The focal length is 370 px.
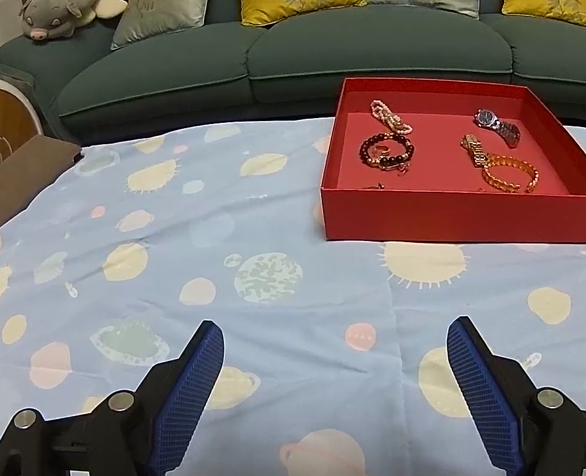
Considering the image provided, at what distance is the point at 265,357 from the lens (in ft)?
0.740

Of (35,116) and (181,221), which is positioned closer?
(181,221)

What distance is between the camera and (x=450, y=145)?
374 millimetres

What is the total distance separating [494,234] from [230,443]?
237 mm

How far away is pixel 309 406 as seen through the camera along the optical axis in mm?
197

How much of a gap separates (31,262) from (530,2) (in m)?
1.496

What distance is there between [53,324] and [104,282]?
0.204 feet

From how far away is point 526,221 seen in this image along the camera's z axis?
23.9 cm

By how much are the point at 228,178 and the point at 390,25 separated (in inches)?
31.00

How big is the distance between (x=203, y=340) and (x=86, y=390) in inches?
7.22

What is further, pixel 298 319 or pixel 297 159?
pixel 297 159

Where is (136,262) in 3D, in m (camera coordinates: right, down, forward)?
(-0.141, 0.022, 0.308)

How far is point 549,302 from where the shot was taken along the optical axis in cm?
21.2

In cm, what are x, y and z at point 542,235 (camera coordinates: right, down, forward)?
(19.7, -0.1, 24.5)

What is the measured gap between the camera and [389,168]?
0.350m

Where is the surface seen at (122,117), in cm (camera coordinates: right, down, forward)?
(-54.2, -36.9, 102.0)

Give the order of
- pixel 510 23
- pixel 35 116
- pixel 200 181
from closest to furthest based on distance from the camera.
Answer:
pixel 200 181 < pixel 510 23 < pixel 35 116

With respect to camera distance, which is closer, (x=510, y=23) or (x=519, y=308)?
(x=519, y=308)

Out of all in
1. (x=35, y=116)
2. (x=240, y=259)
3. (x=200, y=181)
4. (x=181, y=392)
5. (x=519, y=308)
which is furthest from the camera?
(x=35, y=116)

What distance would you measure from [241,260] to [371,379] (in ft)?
0.462

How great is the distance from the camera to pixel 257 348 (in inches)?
9.09

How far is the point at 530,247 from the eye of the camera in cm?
25.1

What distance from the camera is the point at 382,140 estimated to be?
395mm
